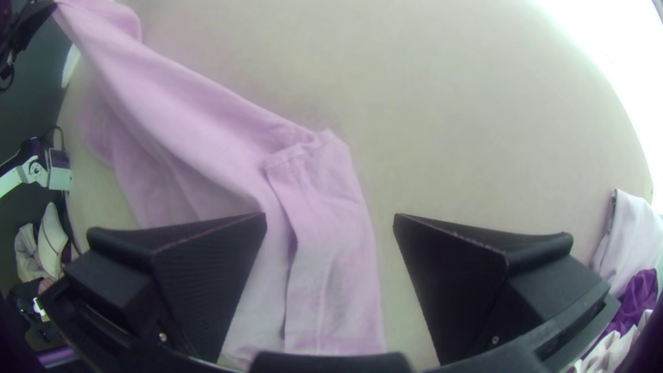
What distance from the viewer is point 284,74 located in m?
0.18

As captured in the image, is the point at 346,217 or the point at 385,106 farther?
the point at 385,106

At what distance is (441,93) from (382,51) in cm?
5.7

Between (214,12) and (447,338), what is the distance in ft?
1.07

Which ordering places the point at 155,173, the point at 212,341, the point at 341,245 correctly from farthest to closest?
the point at 155,173 > the point at 341,245 > the point at 212,341

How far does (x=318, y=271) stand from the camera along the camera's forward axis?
136 mm

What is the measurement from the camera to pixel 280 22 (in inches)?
7.53

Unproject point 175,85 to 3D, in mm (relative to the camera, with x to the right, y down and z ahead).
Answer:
(-121, -56, 148)

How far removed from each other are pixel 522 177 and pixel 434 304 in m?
0.14

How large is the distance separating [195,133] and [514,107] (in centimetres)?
24.4

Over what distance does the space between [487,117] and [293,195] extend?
156 mm

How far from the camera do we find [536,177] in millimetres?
143

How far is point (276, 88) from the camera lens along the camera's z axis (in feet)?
0.60

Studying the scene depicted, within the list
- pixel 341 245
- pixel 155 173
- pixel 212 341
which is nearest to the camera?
pixel 212 341

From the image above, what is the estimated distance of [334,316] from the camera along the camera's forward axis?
131 millimetres

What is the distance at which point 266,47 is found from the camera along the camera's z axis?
19.0cm

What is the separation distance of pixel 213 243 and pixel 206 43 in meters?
0.22

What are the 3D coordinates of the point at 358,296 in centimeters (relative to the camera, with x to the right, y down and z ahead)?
(1.7, 9.1, 13.6)

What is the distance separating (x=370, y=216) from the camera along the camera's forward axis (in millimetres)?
163

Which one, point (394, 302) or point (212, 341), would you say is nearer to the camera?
point (212, 341)

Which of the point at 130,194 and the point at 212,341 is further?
the point at 130,194

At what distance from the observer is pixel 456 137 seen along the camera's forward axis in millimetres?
159

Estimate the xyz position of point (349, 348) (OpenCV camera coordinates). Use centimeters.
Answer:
(1.2, 13.4, 12.7)
